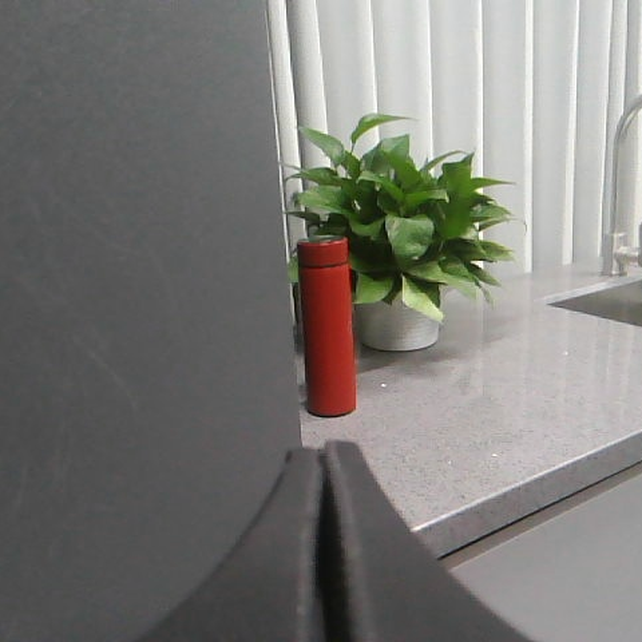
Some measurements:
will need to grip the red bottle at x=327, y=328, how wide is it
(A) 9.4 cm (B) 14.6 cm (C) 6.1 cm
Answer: C
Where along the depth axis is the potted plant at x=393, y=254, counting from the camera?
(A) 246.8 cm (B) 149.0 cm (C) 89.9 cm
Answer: C
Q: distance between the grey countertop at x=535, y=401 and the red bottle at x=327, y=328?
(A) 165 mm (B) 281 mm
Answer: B
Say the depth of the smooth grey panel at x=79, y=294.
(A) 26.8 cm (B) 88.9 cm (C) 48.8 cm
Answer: A
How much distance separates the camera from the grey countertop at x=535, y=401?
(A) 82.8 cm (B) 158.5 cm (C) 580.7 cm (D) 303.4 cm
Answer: A
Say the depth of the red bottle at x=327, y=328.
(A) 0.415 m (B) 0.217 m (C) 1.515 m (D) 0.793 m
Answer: D
